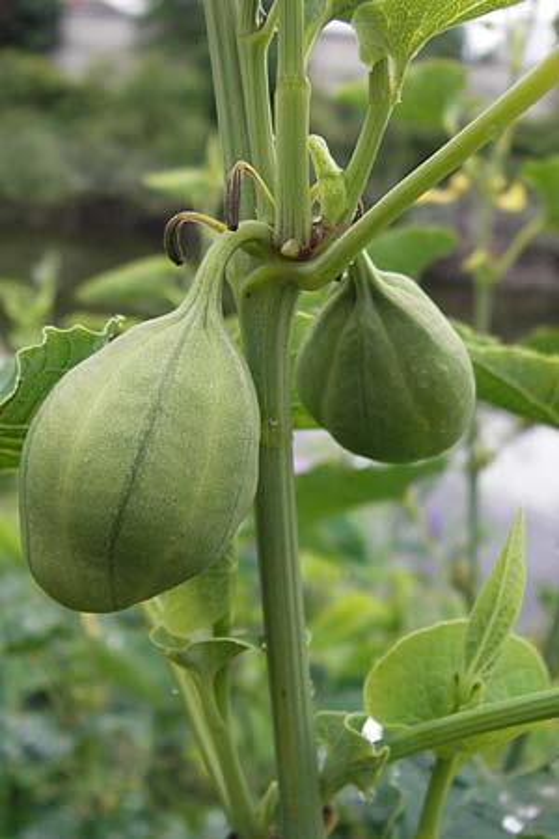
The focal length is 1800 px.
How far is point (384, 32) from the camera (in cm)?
23.5
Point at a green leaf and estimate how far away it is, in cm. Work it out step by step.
Pixel: (435, 681)
Opposite edges: (366, 687), (546, 672)
Size in the image = √((546 − 366)² + (687 − 672)²) = 181 px
Real size ≈ 2.8 cm
Depth = focal length × real size ÷ size in the image = 1800 × 2.8 ÷ 181 = 27.8 cm
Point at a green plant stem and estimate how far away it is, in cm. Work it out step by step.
Pixel: (369, 135)
Opposite edges: (349, 219), (386, 62)
Size in the image = √((386 − 349)² + (219 − 62)²) = 161 px
Real size ≈ 2.1 cm
Depth = focal length × real size ÷ size in the image = 1800 × 2.1 ÷ 161 = 23.5 cm
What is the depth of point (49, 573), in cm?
22.7
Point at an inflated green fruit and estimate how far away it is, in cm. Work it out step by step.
Pixel: (140, 461)
Opposite edges: (69, 606), (218, 278)
Size in the image = √((218 − 69)² + (606 − 278)²) = 360 px
Real size ≈ 4.5 cm
Depth = focal length × real size ÷ size in the image = 1800 × 4.5 ÷ 360 = 22.5 cm
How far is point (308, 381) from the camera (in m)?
0.270
